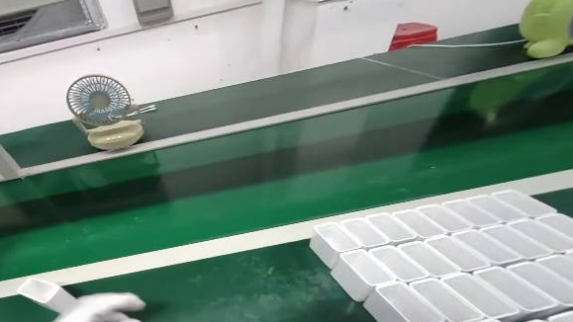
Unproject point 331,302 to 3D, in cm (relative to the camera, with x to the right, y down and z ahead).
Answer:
(5.9, 22.5, 38.8)

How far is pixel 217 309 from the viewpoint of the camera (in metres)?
0.350

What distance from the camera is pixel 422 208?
49.6 cm

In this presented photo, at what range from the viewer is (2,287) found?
327mm

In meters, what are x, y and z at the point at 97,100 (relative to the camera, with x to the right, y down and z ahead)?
(-0.430, -0.205, 0.688)

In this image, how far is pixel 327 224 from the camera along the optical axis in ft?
1.469

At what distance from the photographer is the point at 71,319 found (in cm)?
20.8

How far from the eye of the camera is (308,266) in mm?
437

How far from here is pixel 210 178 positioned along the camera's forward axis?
1.475 m

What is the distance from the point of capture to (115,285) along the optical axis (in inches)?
14.33

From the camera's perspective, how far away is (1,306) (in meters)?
0.302

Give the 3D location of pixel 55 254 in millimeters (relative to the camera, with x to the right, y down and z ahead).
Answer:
(-379, 201, 414)
